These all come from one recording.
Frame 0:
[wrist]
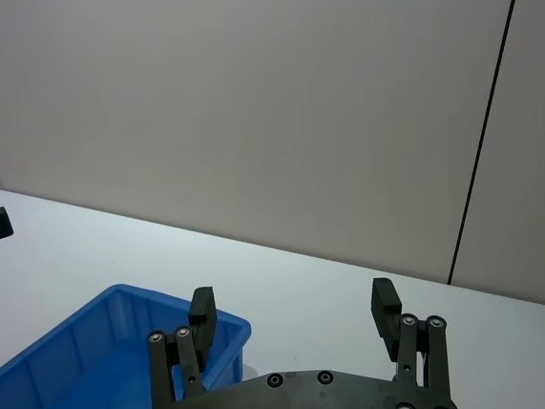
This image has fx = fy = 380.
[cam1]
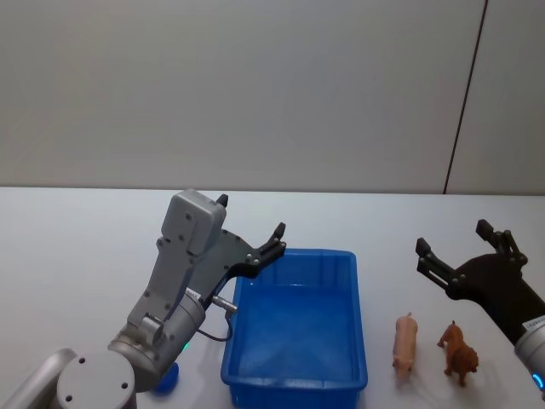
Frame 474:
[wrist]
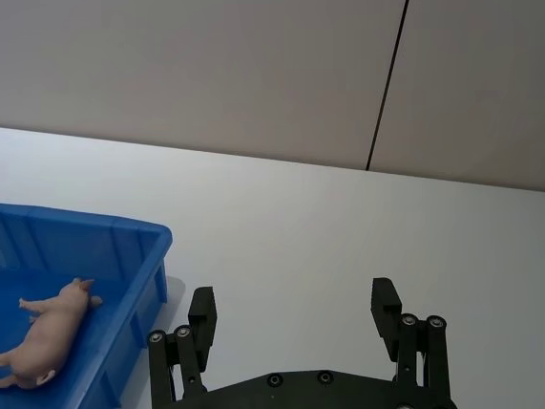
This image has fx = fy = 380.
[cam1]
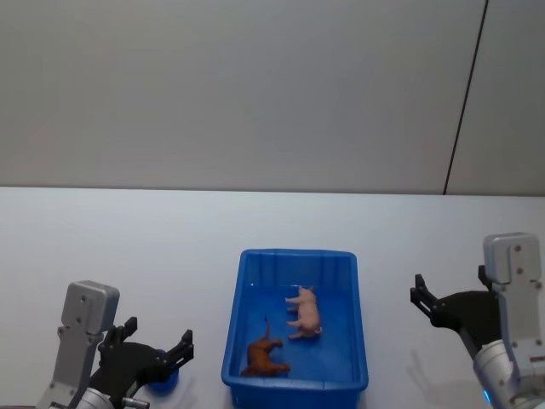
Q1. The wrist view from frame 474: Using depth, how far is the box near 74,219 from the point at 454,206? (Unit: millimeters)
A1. 442 millimetres

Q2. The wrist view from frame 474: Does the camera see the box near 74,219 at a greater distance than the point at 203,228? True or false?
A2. false

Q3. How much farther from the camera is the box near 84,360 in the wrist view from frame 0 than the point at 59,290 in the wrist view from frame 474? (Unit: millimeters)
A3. 58 millimetres

